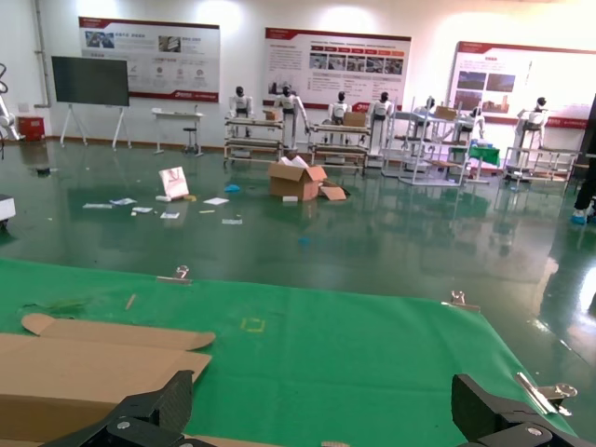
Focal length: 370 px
Question: Say which is nearer to the lens: the spot at pixel (x=169, y=174) or the spot at pixel (x=124, y=74).
Answer: That's the spot at pixel (x=169, y=174).

Question: Depth-wise, which is further back, the spot at pixel (x=374, y=416) or the spot at pixel (x=300, y=46)?
Answer: I'd go with the spot at pixel (x=300, y=46).

Question: distance from camera to the spot at pixel (x=481, y=234)?
Answer: The camera is 4.08 m from the spot at pixel (x=481, y=234).

Question: How much more distant than the spot at pixel (x=374, y=270) is the spot at pixel (x=225, y=81)?
Answer: It's 3.97 m deeper.

